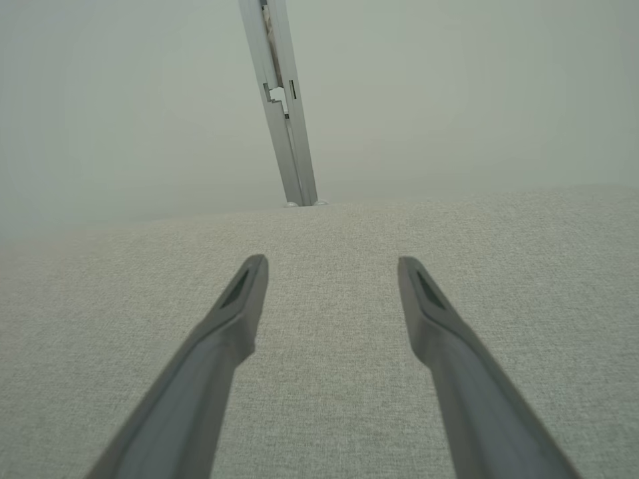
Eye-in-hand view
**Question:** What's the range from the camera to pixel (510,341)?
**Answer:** 22.3 centimetres

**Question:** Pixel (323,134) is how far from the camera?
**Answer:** 68.5 centimetres

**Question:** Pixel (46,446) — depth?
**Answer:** 20.9 centimetres

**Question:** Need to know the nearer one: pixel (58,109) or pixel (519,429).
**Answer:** Pixel (519,429)

